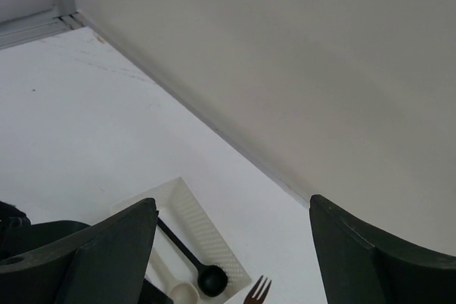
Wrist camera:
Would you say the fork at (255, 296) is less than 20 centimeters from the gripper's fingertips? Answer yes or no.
no

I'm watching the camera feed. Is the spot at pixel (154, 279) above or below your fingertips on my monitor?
below

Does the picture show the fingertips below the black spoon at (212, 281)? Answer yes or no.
no

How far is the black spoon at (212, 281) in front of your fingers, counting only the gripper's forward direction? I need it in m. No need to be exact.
0.08 meters

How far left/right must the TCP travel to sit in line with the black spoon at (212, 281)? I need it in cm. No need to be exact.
left 4 centimeters

